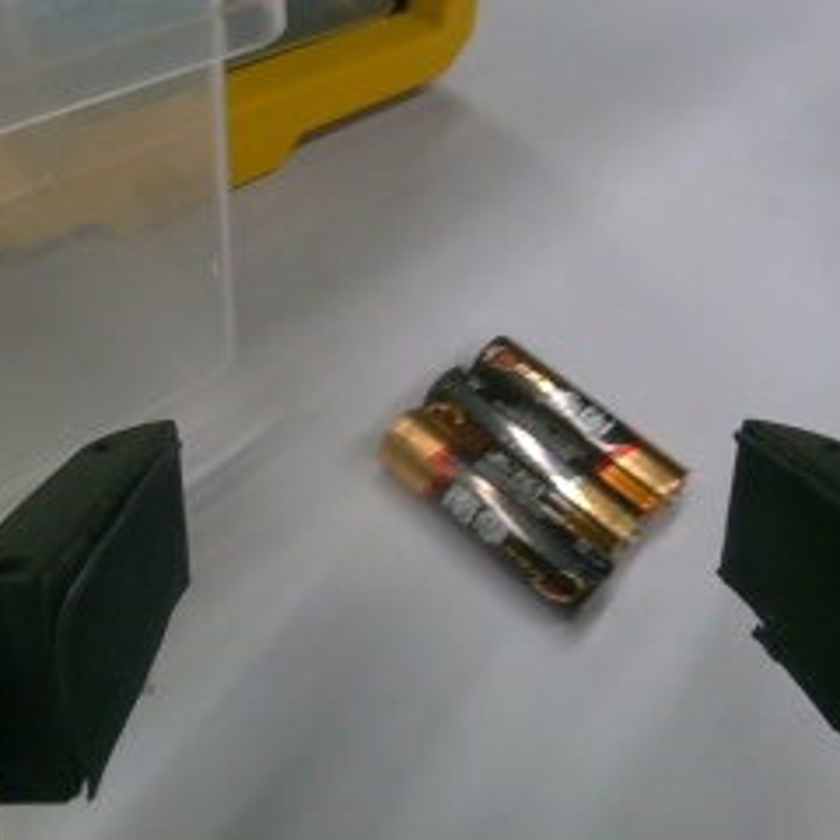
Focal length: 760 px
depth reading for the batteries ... 15.0 centimeters.
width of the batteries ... 5.0 centimeters.
